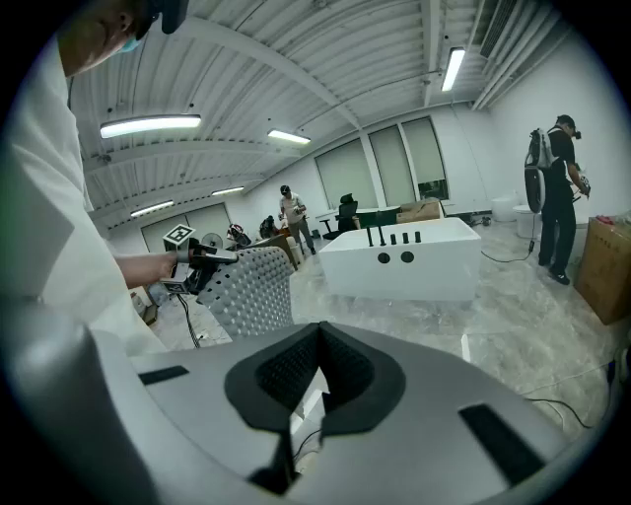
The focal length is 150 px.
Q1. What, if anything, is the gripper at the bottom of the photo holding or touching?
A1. The gripper isn't holding anything.

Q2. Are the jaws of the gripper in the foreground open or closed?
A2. They are open.

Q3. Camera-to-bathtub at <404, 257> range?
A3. 1.15m

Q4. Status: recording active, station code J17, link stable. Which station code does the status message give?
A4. Station code J17

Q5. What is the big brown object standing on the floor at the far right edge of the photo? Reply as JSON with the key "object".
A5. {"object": "cardboard box"}

